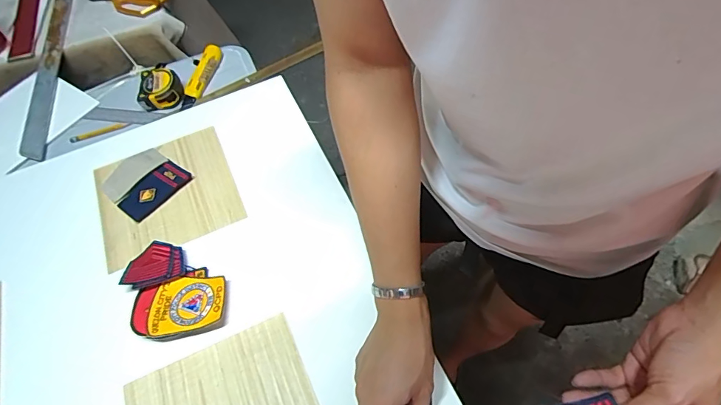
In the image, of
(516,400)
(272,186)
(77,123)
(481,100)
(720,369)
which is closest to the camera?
(481,100)

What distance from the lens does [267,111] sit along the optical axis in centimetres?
72.6

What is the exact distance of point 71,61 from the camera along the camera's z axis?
2.777 ft

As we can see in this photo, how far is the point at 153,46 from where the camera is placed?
88.3cm

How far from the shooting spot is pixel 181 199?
63.3 centimetres

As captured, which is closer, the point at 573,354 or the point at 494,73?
the point at 494,73

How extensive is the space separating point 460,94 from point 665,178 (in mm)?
135

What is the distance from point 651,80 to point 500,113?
9.1 centimetres

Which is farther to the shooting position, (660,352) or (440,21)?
(660,352)

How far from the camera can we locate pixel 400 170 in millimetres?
389

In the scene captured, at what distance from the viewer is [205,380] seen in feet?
1.608

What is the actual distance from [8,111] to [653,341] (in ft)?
3.327

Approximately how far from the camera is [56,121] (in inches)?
29.26

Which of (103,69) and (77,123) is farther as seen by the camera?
(103,69)

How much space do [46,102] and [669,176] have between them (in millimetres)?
935

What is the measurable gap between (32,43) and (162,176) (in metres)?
0.511

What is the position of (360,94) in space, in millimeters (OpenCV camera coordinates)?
(0, -93, 368)

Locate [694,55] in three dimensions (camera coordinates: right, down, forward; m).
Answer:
(0.149, -0.065, 0.190)

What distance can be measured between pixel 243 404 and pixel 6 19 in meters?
1.005

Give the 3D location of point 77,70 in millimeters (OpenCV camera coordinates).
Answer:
(-561, -262, 849)

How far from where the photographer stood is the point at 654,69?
0.204 m

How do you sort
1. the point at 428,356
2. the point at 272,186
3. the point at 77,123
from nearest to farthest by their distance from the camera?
the point at 428,356 → the point at 272,186 → the point at 77,123

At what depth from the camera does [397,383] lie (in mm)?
392
